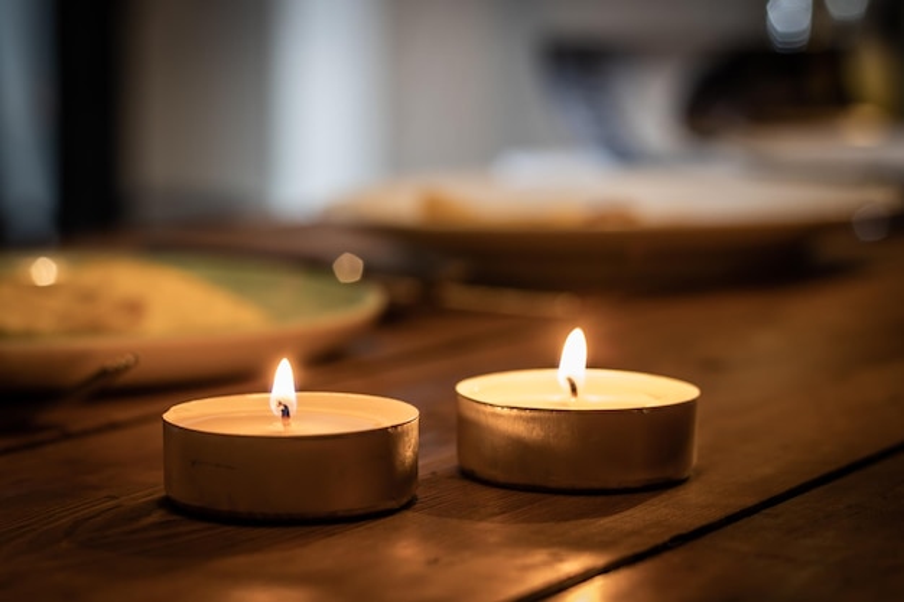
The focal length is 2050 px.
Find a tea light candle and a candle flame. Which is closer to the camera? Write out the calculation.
Tea light candle: at (290, 452), depth: about 30.2 cm
Candle flame: at (574, 363), depth: about 33.6 cm
Comparison: 30.2 < 33.6
Closer: tea light candle
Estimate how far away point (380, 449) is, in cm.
30.8
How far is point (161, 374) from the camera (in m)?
0.40
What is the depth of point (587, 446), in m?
0.32
